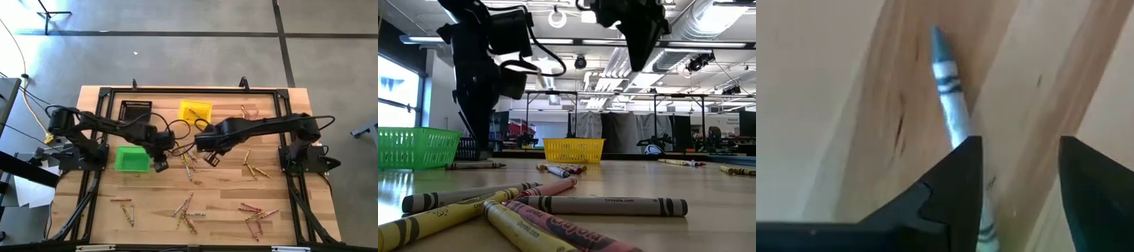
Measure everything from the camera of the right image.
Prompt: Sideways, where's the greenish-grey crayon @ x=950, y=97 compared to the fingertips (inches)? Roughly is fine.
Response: 1 in left.

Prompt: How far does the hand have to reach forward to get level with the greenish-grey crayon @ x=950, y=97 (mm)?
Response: 26 mm.

